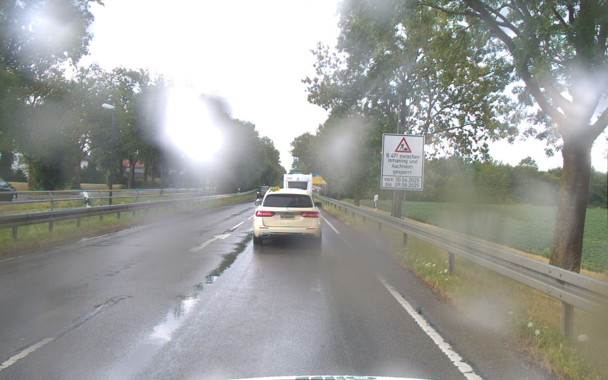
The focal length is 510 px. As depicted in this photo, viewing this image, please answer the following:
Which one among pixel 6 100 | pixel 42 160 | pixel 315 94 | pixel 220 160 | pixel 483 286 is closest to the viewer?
pixel 483 286

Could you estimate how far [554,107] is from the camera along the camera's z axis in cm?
1105

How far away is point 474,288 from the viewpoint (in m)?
7.64

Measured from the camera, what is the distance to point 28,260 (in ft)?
35.7

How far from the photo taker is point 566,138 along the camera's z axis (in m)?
11.2

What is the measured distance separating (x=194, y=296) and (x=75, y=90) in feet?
163

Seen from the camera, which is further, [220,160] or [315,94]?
[220,160]

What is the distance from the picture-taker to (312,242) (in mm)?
12634

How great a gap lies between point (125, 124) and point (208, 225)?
40558 millimetres

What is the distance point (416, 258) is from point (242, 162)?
69085mm

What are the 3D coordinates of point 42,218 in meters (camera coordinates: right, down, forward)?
(-8.92, 1.01, 17.12)

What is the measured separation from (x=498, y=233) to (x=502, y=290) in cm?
2790

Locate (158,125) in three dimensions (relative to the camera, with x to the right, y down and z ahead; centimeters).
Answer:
(-1732, -673, 5895)

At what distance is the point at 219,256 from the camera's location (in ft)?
37.6

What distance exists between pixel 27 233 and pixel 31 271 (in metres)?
7.04

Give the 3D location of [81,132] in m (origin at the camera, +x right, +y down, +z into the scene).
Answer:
(-26.14, -5.98, 58.67)

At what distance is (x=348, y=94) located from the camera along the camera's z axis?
1121 inches

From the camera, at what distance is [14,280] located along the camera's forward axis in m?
8.42

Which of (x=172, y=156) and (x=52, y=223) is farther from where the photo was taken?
(x=172, y=156)

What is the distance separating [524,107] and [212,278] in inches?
450

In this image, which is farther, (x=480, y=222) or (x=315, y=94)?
(x=480, y=222)

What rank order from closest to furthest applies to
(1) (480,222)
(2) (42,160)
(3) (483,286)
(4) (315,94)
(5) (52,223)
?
(3) (483,286) → (5) (52,223) → (4) (315,94) → (1) (480,222) → (2) (42,160)

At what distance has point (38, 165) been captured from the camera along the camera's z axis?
53.3 m
